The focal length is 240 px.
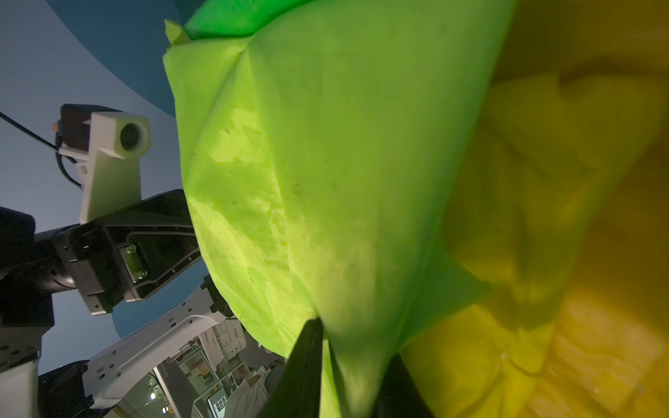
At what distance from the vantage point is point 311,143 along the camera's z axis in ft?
0.227

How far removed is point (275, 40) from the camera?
0.069 m

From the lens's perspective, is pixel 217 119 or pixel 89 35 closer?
pixel 217 119

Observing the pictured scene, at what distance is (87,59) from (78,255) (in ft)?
1.687

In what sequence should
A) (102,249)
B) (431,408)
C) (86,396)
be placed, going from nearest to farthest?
(431,408)
(102,249)
(86,396)

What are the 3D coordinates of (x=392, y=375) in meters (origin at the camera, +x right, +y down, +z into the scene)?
(0.016, 0.042, 0.067)

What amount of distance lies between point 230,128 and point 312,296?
0.217 ft

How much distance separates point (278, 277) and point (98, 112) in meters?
0.177

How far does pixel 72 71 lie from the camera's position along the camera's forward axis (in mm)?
456

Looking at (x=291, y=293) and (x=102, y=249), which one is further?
(x=102, y=249)

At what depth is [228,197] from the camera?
103 mm

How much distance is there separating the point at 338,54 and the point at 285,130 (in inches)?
0.97

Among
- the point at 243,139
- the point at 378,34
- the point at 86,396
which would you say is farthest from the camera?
the point at 86,396

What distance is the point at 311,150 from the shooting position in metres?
0.070

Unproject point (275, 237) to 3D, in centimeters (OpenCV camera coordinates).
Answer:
(-2.4, 1.1, 10.0)

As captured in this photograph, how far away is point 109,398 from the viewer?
37.8 centimetres

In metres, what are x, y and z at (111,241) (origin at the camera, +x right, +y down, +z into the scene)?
(-0.160, 0.021, 0.173)

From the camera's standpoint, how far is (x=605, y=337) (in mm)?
98

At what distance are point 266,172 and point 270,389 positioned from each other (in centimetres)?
170.3

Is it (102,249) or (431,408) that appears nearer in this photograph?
(431,408)

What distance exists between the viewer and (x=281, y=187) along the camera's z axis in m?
0.078

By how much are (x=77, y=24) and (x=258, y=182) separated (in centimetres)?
63.0

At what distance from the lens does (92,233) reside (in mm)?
172
